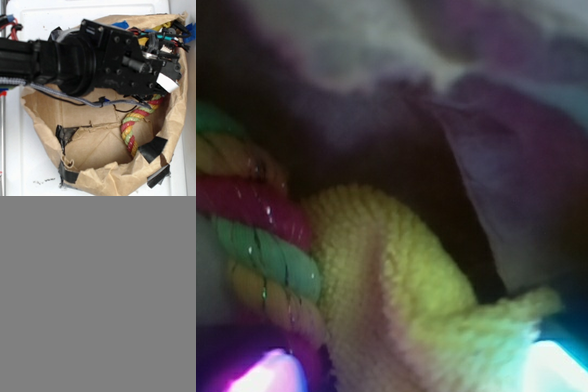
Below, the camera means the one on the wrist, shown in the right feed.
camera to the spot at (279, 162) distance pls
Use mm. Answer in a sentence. The distance from the camera to the spot at (279, 162) is 79 millimeters.
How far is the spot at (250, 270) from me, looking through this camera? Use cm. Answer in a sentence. The depth of the spot at (250, 270) is 6.8 centimeters.
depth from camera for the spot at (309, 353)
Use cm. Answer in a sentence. The spot at (309, 353) sits 7.3 centimeters from the camera.
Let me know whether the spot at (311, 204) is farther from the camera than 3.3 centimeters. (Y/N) Y
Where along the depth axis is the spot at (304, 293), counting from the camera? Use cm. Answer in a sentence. The distance from the camera to the spot at (304, 293) is 7.1 centimeters.
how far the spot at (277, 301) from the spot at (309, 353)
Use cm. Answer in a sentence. The Euclidean distance from the spot at (277, 301) to the spot at (309, 353) measures 1.4 centimeters.
